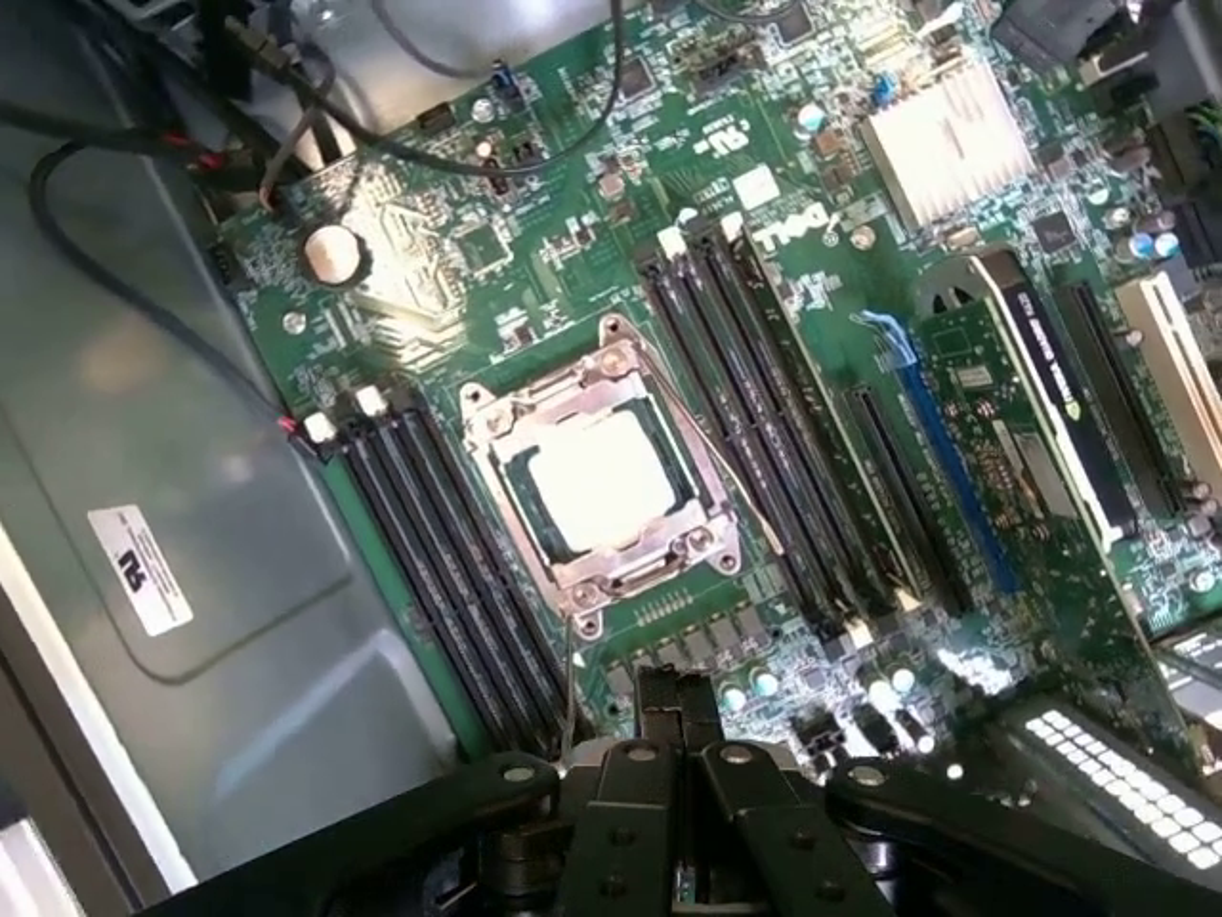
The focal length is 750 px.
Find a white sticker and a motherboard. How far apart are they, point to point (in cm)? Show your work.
White sticker: pixel (146, 577), depth: about 16.7 cm
Motherboard: pixel (804, 392), depth: about 25.8 cm
Difference in the image plane: about 17.8 cm
Depth difference = 25.8 - 16.7 = 9.1 cm
Total distance = sqrt(difference in the image plane^2 + depth difference^2) = sqrt(17.8^2 + 9.1^2) = 20.0 cm
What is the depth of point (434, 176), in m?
0.266
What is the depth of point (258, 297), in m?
0.270
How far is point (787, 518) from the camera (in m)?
0.270
